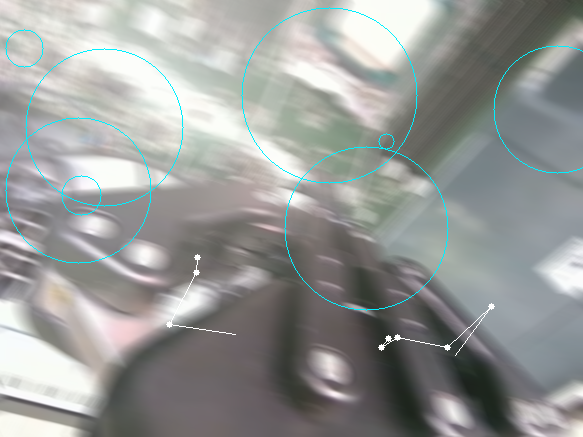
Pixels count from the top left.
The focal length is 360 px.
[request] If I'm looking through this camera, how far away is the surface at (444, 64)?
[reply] 20.0 cm
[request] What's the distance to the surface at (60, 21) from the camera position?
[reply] 17.8 cm
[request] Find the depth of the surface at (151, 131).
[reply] 21.1 cm
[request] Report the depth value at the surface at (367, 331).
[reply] 8.6 cm
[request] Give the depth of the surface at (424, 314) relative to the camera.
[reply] 10.9 cm
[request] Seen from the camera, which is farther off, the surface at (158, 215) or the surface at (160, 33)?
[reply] the surface at (160, 33)
